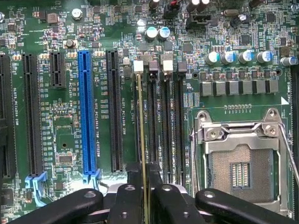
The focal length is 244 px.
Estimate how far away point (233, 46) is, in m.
0.19
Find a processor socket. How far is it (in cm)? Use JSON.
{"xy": [239, 168], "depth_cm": 18.9}
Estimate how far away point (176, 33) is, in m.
0.19
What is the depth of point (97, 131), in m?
0.19
